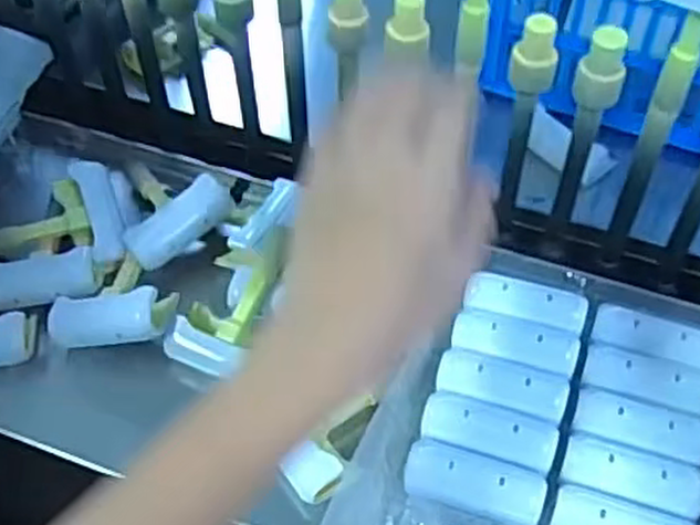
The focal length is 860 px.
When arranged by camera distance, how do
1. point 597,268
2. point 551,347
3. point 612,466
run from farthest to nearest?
point 597,268 > point 551,347 > point 612,466

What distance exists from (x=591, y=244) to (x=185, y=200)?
0.286 metres

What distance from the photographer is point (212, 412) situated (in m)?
0.369

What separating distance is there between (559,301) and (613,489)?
0.419 ft

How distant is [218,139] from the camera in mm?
635

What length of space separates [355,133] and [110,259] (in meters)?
0.263

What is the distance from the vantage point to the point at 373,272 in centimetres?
36.6

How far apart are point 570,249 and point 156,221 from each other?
0.954ft

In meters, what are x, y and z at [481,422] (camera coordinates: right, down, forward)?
(0.074, 0.090, 0.481)

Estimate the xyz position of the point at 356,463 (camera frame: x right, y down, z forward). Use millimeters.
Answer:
(4, 113, 482)

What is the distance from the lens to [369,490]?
0.480 m

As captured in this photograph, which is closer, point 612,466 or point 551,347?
point 612,466

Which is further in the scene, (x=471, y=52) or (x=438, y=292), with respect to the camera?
(x=471, y=52)

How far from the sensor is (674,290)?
58.0 cm

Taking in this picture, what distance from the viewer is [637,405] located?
19.28 inches

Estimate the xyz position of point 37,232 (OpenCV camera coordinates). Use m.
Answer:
(-0.216, -0.021, 0.593)

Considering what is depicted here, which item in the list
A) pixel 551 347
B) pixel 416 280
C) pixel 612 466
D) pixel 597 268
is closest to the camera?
pixel 416 280

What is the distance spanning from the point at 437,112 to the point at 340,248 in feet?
0.236

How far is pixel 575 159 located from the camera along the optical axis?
0.539 m

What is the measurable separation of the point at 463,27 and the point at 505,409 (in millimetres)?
219

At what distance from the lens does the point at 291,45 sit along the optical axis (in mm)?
540

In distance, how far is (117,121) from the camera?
66.1 cm

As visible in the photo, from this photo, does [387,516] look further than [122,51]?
No
